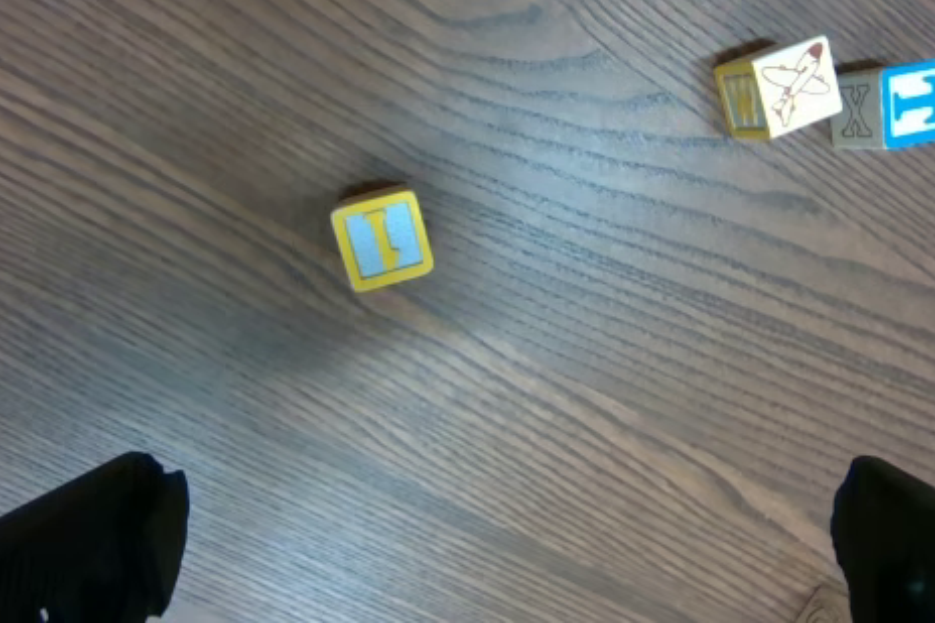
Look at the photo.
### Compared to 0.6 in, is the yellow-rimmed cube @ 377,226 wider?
yes

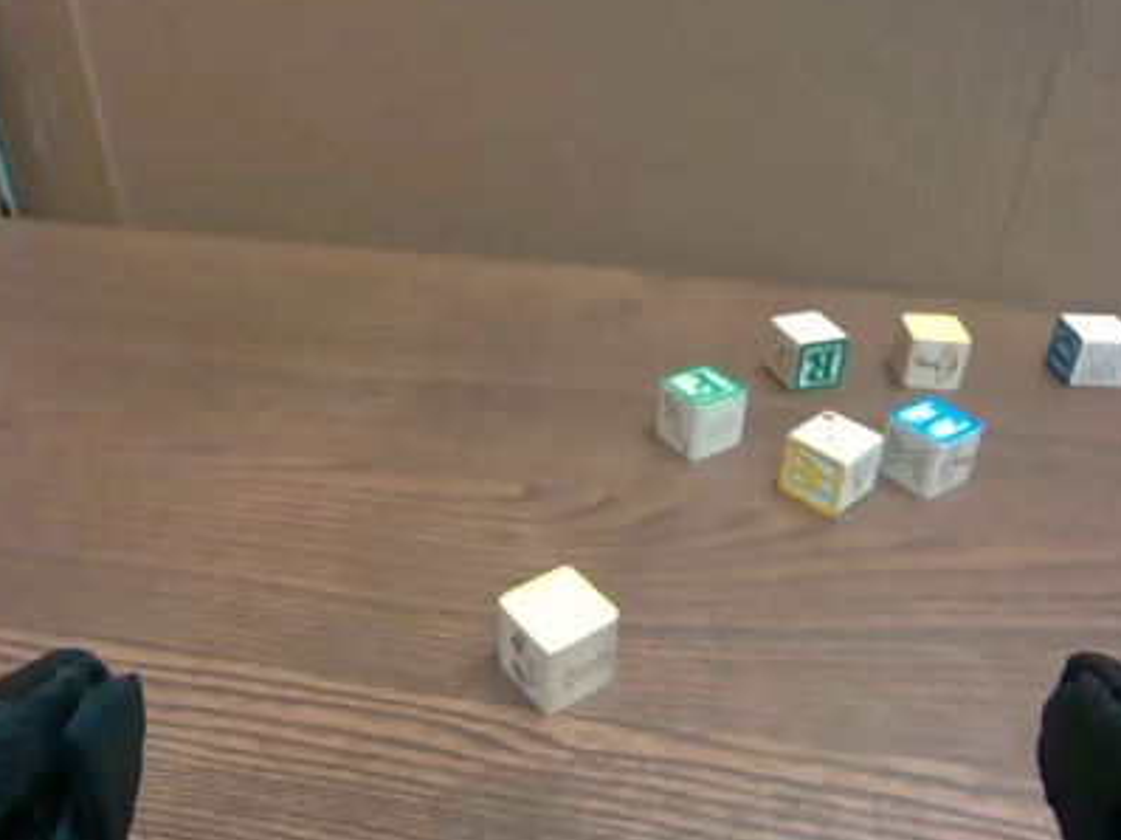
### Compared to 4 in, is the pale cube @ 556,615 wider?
no

